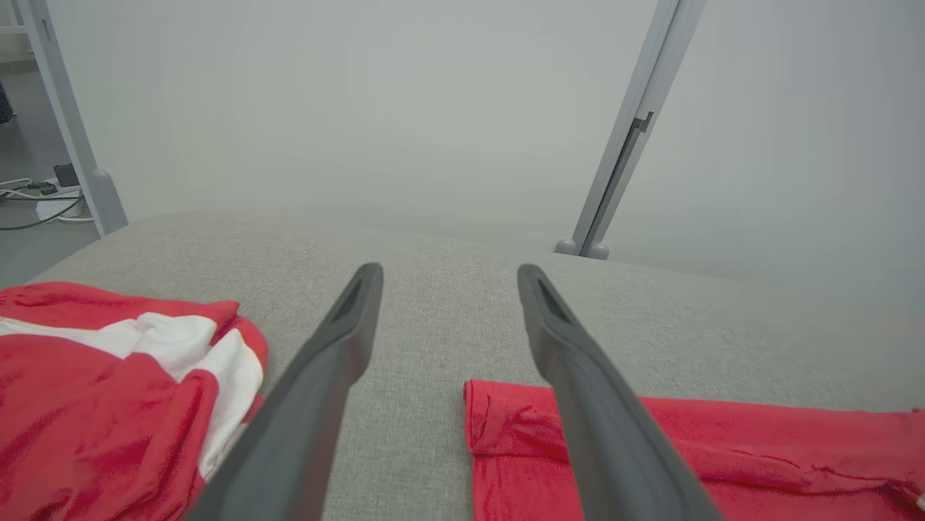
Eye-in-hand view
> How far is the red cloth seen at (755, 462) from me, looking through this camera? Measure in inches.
Around 7.7 inches.
